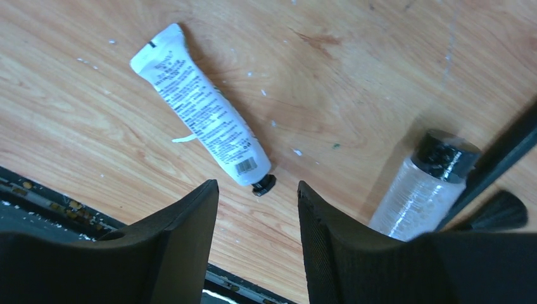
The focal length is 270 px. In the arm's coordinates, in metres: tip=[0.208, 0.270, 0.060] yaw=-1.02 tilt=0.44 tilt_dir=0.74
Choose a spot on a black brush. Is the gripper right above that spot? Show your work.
Black brush: at (500, 215)
Where the gripper would land: (260, 164)
Gap right in the picture ≈ 0.163 m
Gap up in the picture ≈ -0.037 m
Picture right, in the arm's axes = (cos(yaw), sin(yaw)) = (cos(-1.02), sin(-1.02)) = (0.523, -0.852)
Picture up, in the arm's axes = (-sin(yaw), cos(yaw)) = (0.852, 0.523)
Move = gap right * picture right + gap up * picture up = 0.163 * (0.523, -0.852) + (-0.037) * (0.852, 0.523) = (0.054, -0.158) m
Goal = tip + move = (0.208, 0.270) + (0.054, -0.158) = (0.262, 0.112) m
Distance to move = sqrt(0.054^2 + (-0.158)^2) = 0.167 m
Lined up (within 0.02 m)? 0.167 >= 0.02, so no
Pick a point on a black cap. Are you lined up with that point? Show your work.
Black cap: at (446, 155)
Where the gripper would land: (260, 164)
Gap right in the picture ≈ 0.103 m
Gap up in the picture ≈ 0.017 m
Picture right, in the arm's axes = (cos(yaw), sin(yaw)) = (cos(-1.02), sin(-1.02)) = (0.523, -0.852)
Picture up, in the arm's axes = (-sin(yaw), cos(yaw)) = (0.852, 0.523)
Move = gap right * picture right + gap up * picture up = 0.103 * (0.523, -0.852) + 0.017 * (0.852, 0.523) = (0.068, -0.079) m
Goal = tip + move = (0.208, 0.270) + (0.068, -0.079) = (0.276, 0.191) m
Distance to move = sqrt(0.068^2 + (-0.079)^2) = 0.104 m
Lined up (within 0.02 m)? 0.104 >= 0.02, so no
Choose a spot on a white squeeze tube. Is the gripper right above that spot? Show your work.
White squeeze tube: at (163, 63)
Where the gripper would land: (260, 164)
Gap right in the picture ≈ -0.054 m
Gap up in the picture ≈ 0.060 m
Picture right, in the arm's axes = (cos(yaw), sin(yaw)) = (cos(-1.02), sin(-1.02)) = (0.523, -0.852)
Picture up, in the arm's axes = (-sin(yaw), cos(yaw)) = (0.852, 0.523)
Move = gap right * picture right + gap up * picture up = -0.054 * (0.523, -0.852) + 0.060 * (0.852, 0.523) = (0.023, 0.077) m
Goal = tip + move = (0.208, 0.270) + (0.023, 0.077) = (0.231, 0.347) m
Distance to move = sqrt(0.023^2 + 0.077^2) = 0.080 m
Lined up (within 0.02 m)? 0.080 >= 0.02, so no
